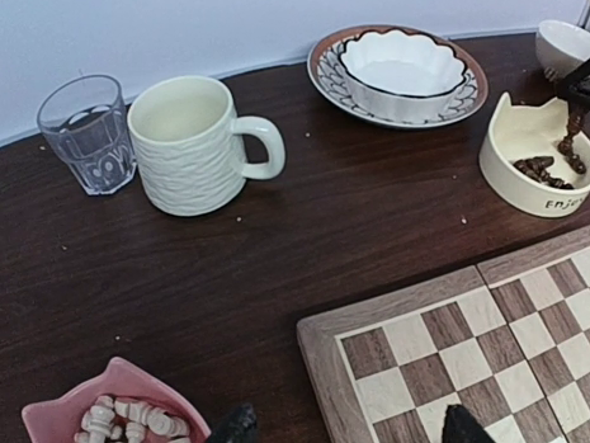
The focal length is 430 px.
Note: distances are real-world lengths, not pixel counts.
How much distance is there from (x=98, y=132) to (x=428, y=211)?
302 mm

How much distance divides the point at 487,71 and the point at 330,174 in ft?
0.967

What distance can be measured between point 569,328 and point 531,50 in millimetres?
477

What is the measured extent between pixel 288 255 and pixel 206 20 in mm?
305

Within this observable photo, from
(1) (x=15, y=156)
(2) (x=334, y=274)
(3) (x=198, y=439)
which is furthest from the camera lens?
(1) (x=15, y=156)

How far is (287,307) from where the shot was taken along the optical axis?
32.1 centimetres

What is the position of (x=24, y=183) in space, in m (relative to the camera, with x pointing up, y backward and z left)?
(0.038, -0.411, 0.301)

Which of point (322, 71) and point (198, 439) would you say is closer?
point (198, 439)

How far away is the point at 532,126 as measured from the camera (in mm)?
408

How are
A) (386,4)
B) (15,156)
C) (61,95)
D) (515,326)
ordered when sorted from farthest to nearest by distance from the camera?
1. (386,4)
2. (15,156)
3. (61,95)
4. (515,326)

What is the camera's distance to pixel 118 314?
0.320 m

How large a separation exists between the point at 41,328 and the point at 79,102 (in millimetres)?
209

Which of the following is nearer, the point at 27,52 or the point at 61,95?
the point at 61,95

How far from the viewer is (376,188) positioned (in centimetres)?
39.0

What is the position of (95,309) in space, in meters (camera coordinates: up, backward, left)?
(-0.072, -0.323, 0.165)

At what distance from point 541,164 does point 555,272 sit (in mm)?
123

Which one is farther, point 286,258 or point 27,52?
point 27,52

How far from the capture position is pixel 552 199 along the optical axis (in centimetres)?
34.2

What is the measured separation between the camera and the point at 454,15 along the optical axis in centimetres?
56.4

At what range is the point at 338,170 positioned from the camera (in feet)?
1.327

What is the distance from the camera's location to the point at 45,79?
0.439 meters

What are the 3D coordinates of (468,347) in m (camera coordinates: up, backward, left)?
(-0.088, -0.269, -0.118)

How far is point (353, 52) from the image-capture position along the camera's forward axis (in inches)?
17.85
